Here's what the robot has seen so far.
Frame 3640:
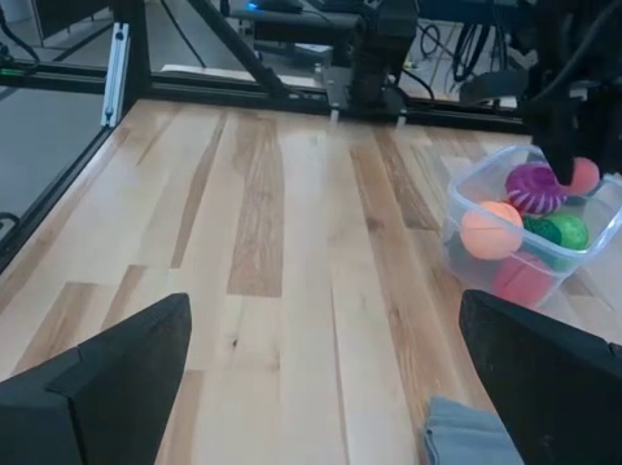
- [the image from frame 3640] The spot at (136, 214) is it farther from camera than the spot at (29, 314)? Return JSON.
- {"answer": true}
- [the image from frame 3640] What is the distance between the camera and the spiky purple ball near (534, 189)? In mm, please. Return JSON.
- {"answer_mm": 417}
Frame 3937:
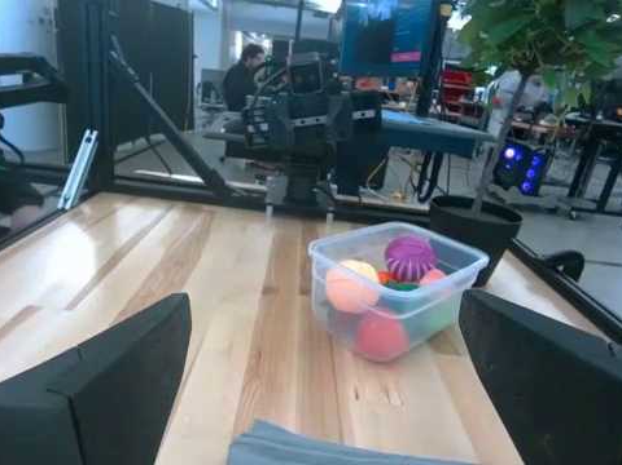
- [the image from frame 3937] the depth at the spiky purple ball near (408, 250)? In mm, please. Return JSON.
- {"answer_mm": 466}
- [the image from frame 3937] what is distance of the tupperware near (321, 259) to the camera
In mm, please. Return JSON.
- {"answer_mm": 385}
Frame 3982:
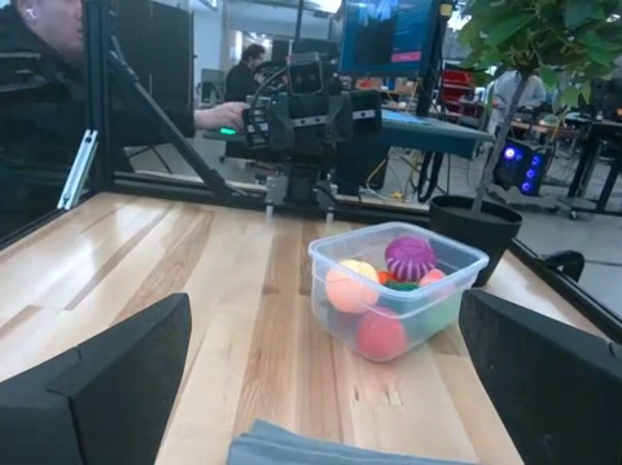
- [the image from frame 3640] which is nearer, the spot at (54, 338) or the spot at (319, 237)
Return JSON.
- {"answer": "spot at (54, 338)"}
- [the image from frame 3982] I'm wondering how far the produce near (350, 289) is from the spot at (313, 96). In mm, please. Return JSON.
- {"answer_mm": 300}
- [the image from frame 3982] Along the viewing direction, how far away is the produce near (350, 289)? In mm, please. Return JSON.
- {"answer_mm": 375}
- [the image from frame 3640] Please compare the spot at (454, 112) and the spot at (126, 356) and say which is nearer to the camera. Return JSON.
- {"answer": "spot at (126, 356)"}
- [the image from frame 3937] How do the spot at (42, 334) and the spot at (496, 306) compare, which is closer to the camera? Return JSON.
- {"answer": "spot at (496, 306)"}
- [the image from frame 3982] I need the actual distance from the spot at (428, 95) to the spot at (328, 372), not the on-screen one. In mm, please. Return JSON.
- {"answer_mm": 1293}
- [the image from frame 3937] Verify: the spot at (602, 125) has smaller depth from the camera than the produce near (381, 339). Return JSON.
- {"answer": false}
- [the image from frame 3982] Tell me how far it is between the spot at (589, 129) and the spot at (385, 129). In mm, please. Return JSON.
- {"answer_mm": 4338}
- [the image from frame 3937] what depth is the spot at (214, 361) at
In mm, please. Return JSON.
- {"answer_mm": 356}
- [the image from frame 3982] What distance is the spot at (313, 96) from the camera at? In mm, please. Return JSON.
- {"answer_mm": 563}
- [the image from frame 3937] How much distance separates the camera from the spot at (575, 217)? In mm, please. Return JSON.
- {"answer_mm": 4353}
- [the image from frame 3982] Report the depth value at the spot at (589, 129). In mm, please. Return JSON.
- {"answer_mm": 4475}
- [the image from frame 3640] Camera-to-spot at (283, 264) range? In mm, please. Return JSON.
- {"answer_mm": 384}
